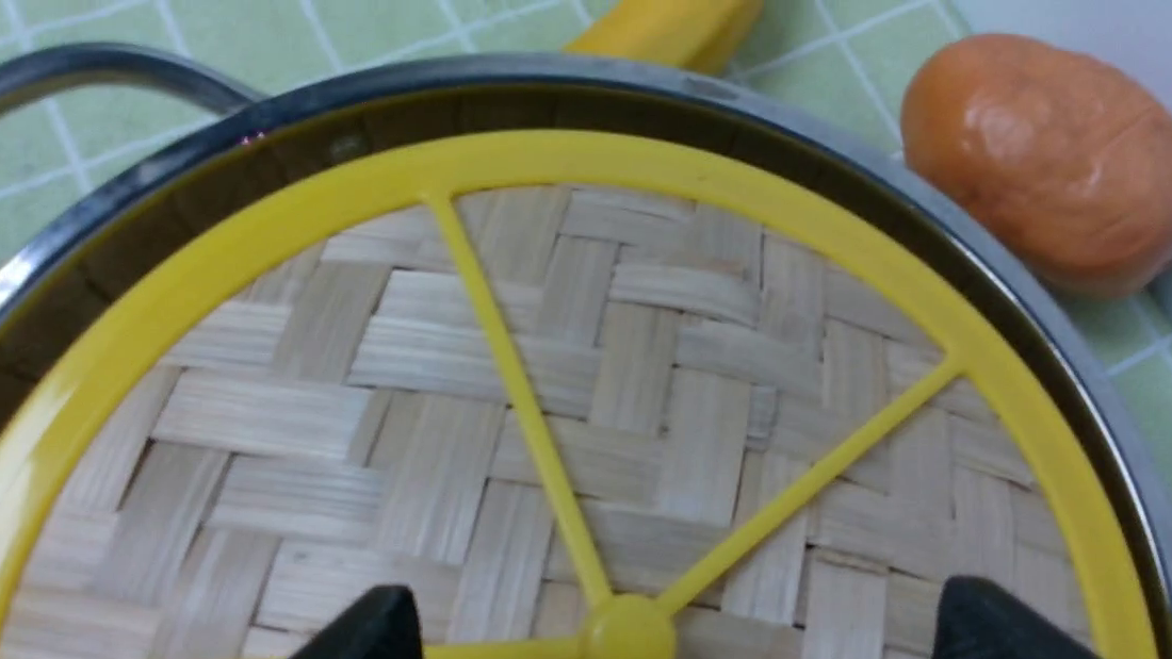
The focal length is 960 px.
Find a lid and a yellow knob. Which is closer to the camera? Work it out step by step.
Lid: pixel (628, 426), depth ≈ 16.8 cm
Yellow knob: pixel (628, 644), depth ≈ 14.1 cm
Compare the depths: 14.1 < 16.8
Answer: yellow knob
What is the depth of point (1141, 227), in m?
0.258
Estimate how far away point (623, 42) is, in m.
0.277
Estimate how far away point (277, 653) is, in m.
0.145
